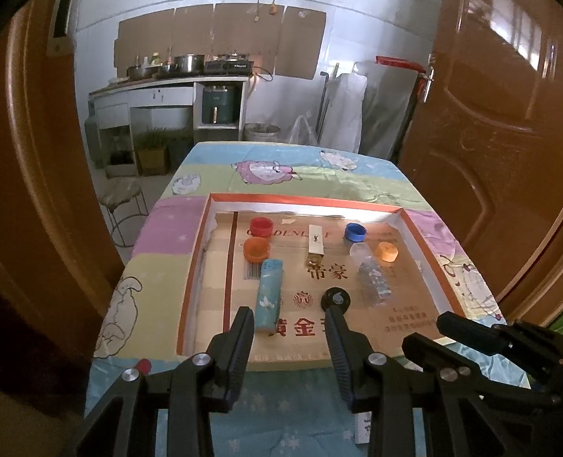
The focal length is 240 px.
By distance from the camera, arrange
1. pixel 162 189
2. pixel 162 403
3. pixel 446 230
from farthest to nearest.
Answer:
pixel 162 189 → pixel 446 230 → pixel 162 403

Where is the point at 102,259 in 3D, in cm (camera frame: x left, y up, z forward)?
(19.3, -2.8, 20.8)

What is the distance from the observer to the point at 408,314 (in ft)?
0.79

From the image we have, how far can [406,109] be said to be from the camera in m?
1.03

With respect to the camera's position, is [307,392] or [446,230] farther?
[446,230]

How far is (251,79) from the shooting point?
1.68 meters

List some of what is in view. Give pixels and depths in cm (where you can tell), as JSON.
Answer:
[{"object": "counter", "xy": [163, 84], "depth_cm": 125.9}, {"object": "gas stove", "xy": [228, 65], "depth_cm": 124.3}, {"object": "gas cylinder", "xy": [91, 138]}]

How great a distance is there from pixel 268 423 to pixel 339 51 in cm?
226.5

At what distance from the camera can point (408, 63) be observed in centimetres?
113.8

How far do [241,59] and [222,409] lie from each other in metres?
1.69

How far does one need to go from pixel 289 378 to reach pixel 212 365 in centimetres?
13.8

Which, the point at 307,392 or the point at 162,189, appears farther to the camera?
the point at 162,189

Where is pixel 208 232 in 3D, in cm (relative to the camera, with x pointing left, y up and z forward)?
(9.3, -0.4, 30.1)

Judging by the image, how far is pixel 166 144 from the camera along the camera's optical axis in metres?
1.65

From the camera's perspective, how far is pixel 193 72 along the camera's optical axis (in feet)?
4.23

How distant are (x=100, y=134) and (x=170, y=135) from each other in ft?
1.97

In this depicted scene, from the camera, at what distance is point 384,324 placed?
0.748ft

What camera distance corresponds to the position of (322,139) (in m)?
1.51
